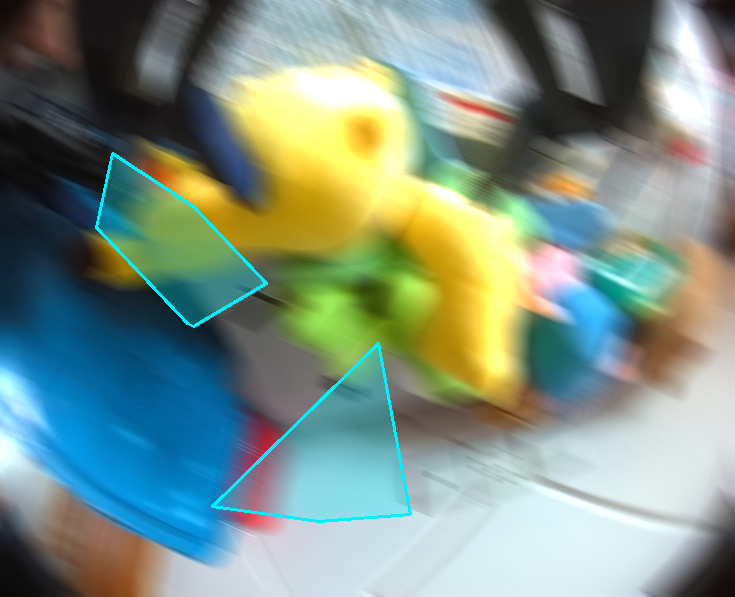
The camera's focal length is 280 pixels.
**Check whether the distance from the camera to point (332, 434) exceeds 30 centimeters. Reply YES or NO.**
YES.

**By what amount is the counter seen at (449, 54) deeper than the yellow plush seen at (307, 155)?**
Approx. 9 centimeters.

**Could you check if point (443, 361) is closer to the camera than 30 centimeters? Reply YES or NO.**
YES.

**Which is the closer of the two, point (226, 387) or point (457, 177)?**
Point (457, 177).

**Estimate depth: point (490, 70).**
Approx. 19 centimeters.

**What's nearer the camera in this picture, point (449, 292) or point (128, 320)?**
Point (449, 292).

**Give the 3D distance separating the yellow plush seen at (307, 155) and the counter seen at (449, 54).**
Approx. 21 centimeters.

